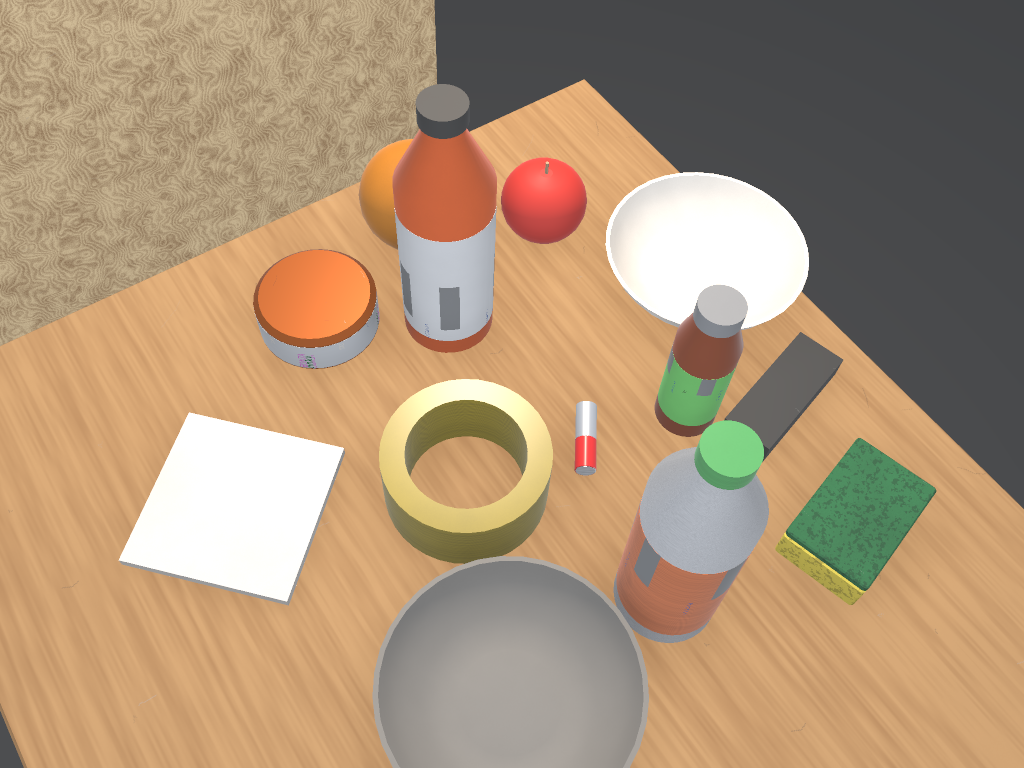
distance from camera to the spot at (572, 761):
0.56 m.
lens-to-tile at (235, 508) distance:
0.64 m.
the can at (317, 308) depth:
0.69 m.
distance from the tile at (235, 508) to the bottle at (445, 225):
0.22 m.
